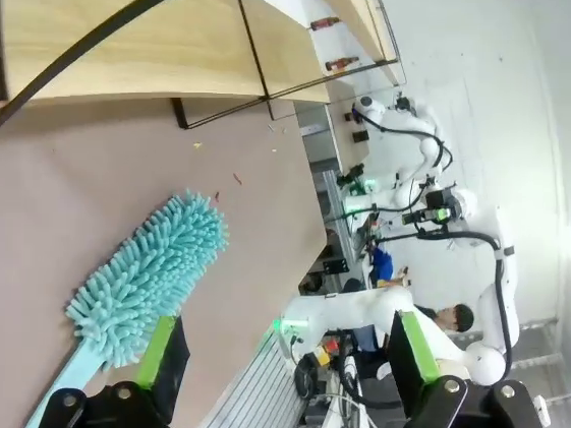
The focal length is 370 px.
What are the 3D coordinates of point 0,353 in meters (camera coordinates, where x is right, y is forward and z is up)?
(-0.266, 0.253, -0.128)

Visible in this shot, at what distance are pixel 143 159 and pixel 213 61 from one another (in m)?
0.181

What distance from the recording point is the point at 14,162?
0.998ft

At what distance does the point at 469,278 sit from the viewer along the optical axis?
3628mm

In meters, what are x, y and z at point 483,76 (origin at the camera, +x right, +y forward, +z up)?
(1.848, 2.943, 1.292)

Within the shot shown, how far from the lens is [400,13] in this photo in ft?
9.787

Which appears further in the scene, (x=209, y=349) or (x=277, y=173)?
(x=277, y=173)

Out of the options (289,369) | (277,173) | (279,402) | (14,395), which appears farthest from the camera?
(289,369)

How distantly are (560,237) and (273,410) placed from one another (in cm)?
358.5

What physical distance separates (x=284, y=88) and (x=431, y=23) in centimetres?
310.9

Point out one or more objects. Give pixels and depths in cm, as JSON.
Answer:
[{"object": "shelves", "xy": [159, 37], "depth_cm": 31.0}, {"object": "duster", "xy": [149, 281], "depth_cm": 41.6}]

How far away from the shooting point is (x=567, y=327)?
2.900m

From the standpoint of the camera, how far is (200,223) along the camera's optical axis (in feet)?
1.752

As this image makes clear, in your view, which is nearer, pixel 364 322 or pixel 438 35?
pixel 364 322

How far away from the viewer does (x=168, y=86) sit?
316mm

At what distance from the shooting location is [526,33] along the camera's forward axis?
104.39 inches

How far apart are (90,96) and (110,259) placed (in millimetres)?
236

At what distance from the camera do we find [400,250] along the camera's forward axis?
3760mm
